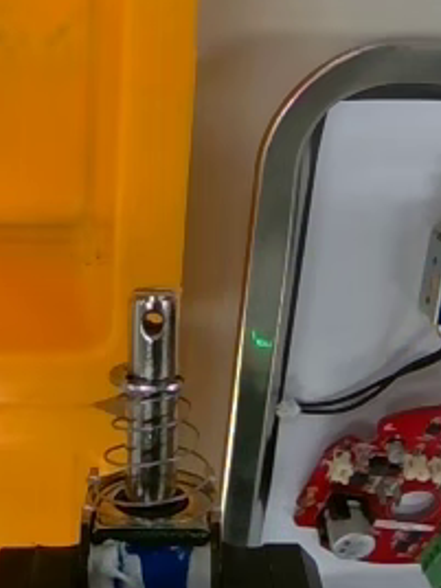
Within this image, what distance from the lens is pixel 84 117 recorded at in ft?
0.834

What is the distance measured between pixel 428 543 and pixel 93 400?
0.189 m

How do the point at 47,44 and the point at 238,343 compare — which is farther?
the point at 238,343

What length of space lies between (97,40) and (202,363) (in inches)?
4.76

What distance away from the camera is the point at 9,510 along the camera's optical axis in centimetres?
32.4

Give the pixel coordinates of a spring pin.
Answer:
(154, 453)

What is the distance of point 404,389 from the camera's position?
1.067 ft

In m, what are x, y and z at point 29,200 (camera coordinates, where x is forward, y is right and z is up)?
(0.264, -0.059, 0.029)

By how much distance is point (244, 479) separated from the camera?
313 mm

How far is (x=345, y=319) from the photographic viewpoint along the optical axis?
0.305m

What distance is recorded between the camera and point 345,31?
10.09 inches

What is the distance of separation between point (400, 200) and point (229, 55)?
7.6 cm

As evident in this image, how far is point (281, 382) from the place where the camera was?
31.3 centimetres

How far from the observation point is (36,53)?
24.2 centimetres

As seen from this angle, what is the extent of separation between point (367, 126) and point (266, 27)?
0.046 metres

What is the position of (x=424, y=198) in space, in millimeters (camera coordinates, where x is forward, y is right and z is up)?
(286, 66, 32)
